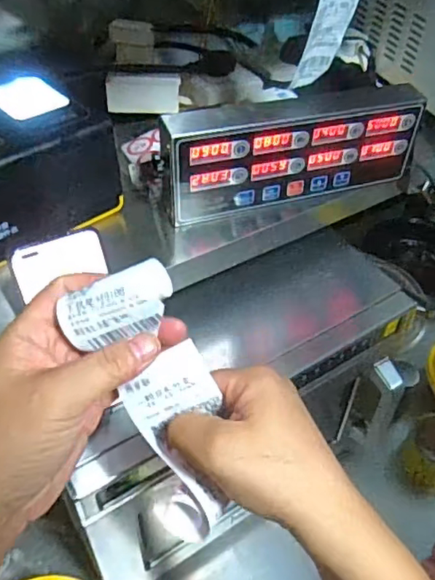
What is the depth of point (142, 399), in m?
0.306
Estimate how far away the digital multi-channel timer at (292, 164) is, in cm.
61.3
